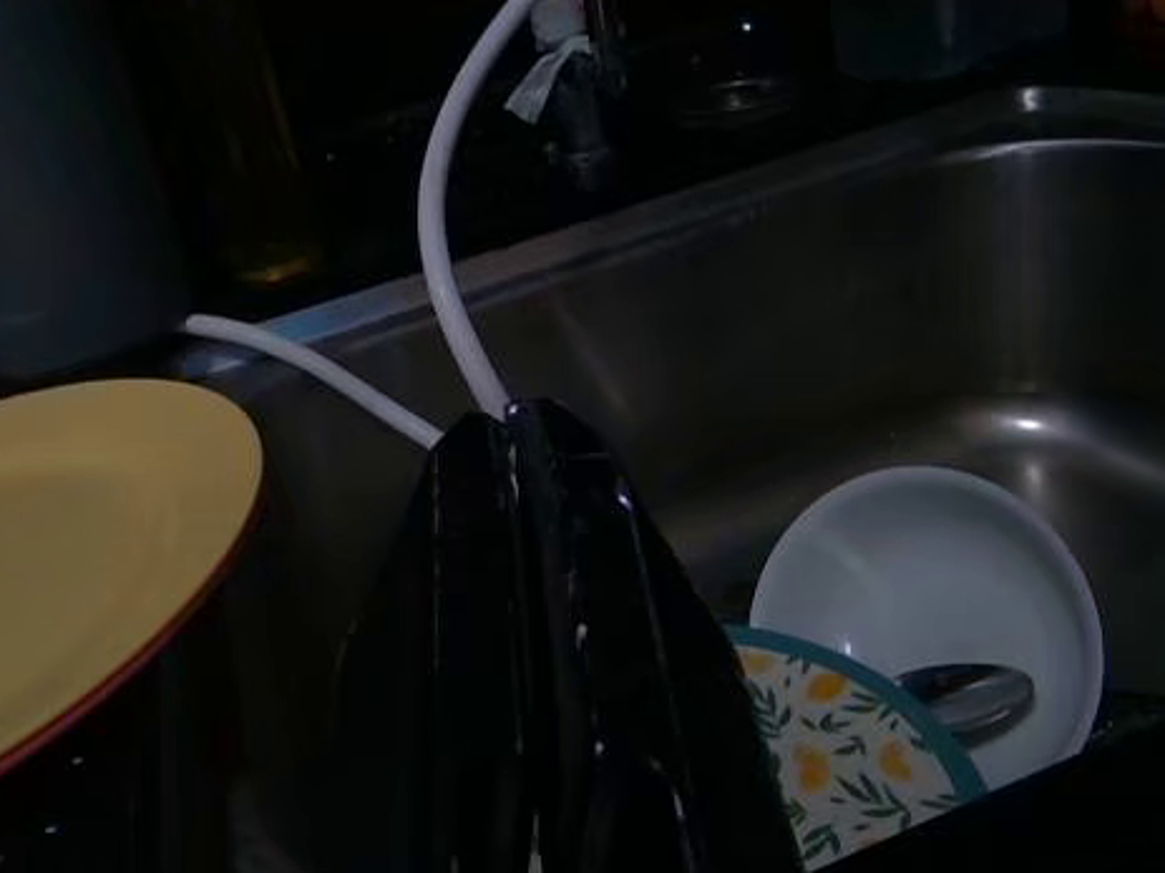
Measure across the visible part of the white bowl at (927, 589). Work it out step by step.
True size ≈ 15.0 cm
Opposite edges: (810, 509), (1096, 706)
Size in pixels = √((1096 − 810)² + (706 − 509)²) = 347 px
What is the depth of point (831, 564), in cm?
52.9
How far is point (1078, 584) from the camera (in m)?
0.423
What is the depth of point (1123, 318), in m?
0.570
